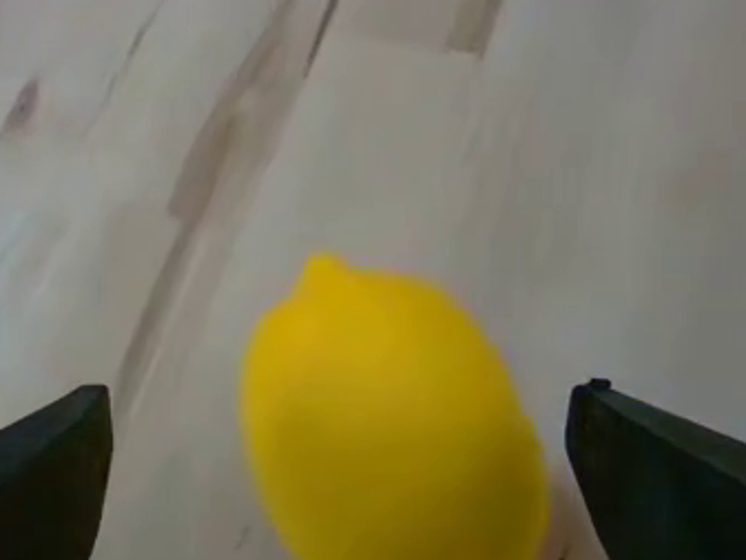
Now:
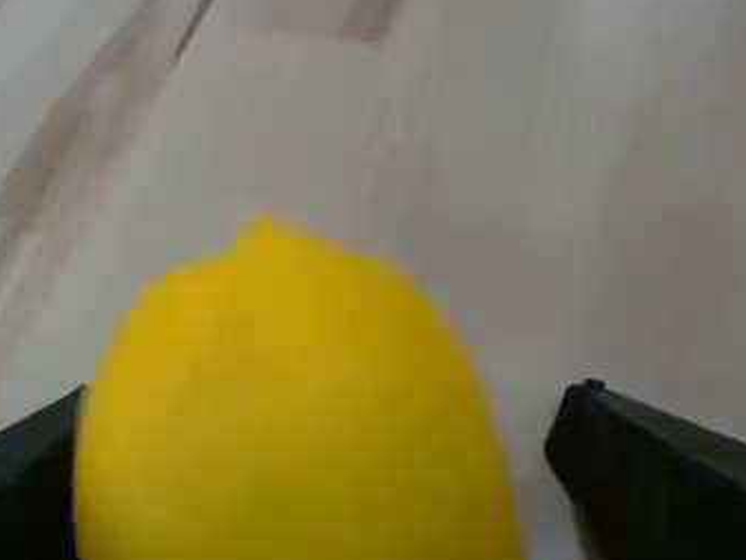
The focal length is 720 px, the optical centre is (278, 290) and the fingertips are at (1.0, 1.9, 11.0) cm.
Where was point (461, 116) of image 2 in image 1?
[545, 120]
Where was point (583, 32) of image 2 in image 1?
[655, 39]
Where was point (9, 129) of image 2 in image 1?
[175, 135]
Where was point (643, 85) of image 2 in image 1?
[701, 90]
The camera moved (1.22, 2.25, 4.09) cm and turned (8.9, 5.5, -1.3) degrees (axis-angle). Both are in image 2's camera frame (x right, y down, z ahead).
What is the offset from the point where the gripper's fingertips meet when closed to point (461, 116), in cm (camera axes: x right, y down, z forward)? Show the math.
Same point in image 1: (545, 120)
Lens distortion: small
Corrected for the turn = (545, 120) rotated by (-8.9, -5.5, 1.3) degrees = (466, 243)
Shift in y = 243 - 116 = 127 px
Pixels from centre = 243 - 290 = -47 px
Depth = (focal length * move down - pixels from centre * move ahead) / shift = (720 * 2.25 - (-47) * 4.09) / 127 = (1620 - (-192.23)) / 127 = 1812.23 / 127 = 14.3 cm
Right of the camera = (x - centre x) * depth / focal length = (461 - 278) * 14.3 / 720 = 3.6 cm
Down from the camera = (y - centre y) * depth / focal length = (116 - 290) * 14.3 / 720 = -3.5 cm
Offset = (right, down, depth) - fingertips = (3.6, -3.5, 14.3) - (1.0, 1.9, 11.0) = (2.6, -5.4, 3.3) cm
Would closing now pinch that exact spot? no
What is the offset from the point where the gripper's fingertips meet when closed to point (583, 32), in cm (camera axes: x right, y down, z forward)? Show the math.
Same point in image 1: (655, 39)
Lens distortion: small
Corrected for the turn = (655, 39) rotated by (-8.9, -5.5, 1.3) degrees = (562, 174)
Shift in y = 174 - 32 = 142 px
Pixels from centre = 174 - 290 = -116 px
Depth = (focal length * move down - pixels from centre * move ahead) / shift = (720 * 2.25 - (-116) * 4.09) / 142 = (1620 - (-474.44)) / 142 = 2094.44 / 142 = 14.7 cm
Right of the camera = (x - centre x) * depth / focal length = (583 - 278) * 14.7 / 720 = 6.2 cm
Down from the camera = (y - centre y) * depth / focal length = (32 - 290) * 14.7 / 720 = -5.3 cm
Offset = (right, down, depth) - fingertips = (6.2, -5.3, 14.7) - (1.0, 1.9, 11.0) = (5.2, -7.2, 3.7) cm
Would closing now pinch that exact spot? no
